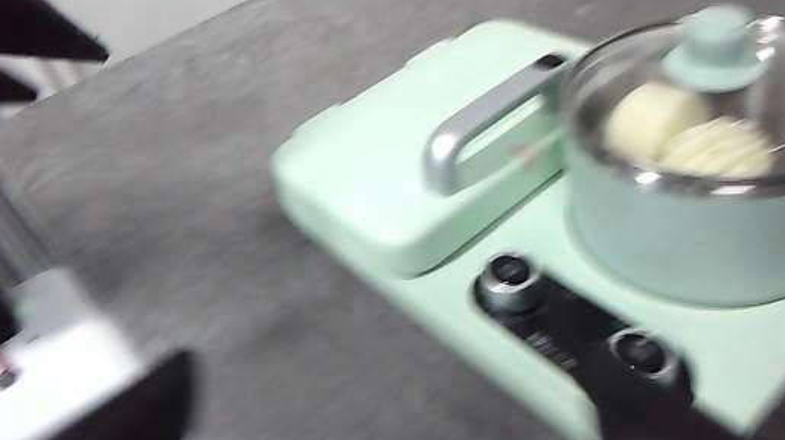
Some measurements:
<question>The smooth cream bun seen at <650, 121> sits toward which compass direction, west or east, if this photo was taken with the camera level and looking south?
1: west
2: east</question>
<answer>1</answer>
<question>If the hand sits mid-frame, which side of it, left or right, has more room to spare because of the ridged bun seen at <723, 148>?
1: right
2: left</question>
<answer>2</answer>
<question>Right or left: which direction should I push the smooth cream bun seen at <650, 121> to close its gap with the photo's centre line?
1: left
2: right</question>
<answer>1</answer>
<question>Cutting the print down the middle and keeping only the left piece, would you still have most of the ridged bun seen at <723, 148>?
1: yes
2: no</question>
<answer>2</answer>
